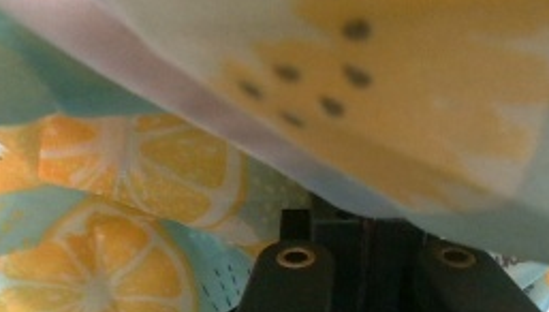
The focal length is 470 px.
Of point 80,255 and point 456,291, the more distant from the viewpoint is point 80,255.
Point 366,304 sits 8.2 centimetres from the camera.
From the look of it, point 297,285 is 6.7 centimetres from the camera.
In the real scene, point 456,291 and point 80,255 are separated by 8.2 centimetres, point to point.
Seen from the camera, point 154,251 lies at a depth of 9.4 centimetres.
The estimated distance from point 366,304 to point 154,251 is 4.3 centimetres.
Relative to the camera, point 293,248 sits at a depth of 7.5 centimetres.
The distance from the camera to point 63,186 comes out to 9.6 centimetres.
